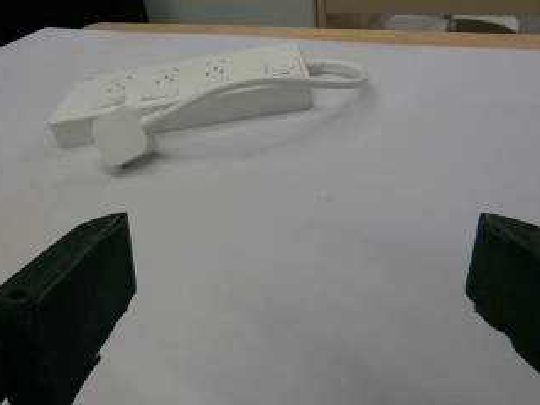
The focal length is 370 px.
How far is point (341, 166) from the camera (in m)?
0.232
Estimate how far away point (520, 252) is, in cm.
7.6
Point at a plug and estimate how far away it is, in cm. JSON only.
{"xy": [118, 140], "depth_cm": 25.4}
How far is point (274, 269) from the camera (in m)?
0.180
